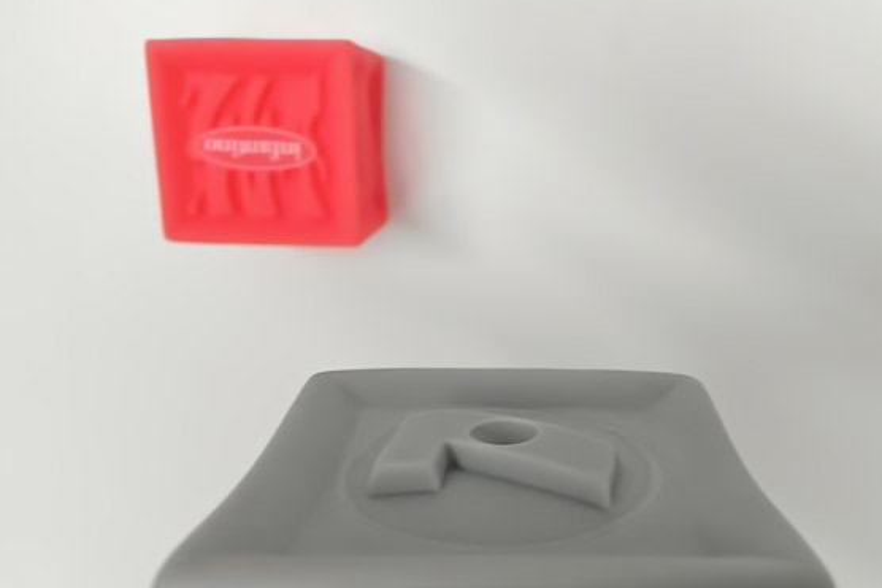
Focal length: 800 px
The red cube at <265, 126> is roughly 2.6 in across.
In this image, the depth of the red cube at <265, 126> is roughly 8.5 in.
